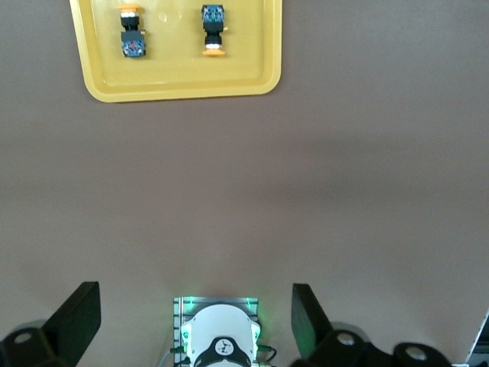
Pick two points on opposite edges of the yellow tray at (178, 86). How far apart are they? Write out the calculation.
Real size ≈ 33.6 cm
Edge pixels: (76, 35), (282, 35)
Size in the image = 282 − 76 = 206 px
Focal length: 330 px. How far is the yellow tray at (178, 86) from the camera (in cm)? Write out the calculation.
Depth = focal length × real size ÷ size in the image = 330 × 33.6 ÷ 206 = 53.8 cm
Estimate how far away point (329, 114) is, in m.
0.61
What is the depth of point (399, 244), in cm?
72.3
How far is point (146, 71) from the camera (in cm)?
57.5
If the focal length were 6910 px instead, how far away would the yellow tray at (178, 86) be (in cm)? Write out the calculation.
Depth = focal length × real size ÷ size in the image = 6910 × 33.6 ÷ 206 = 1127.1 cm
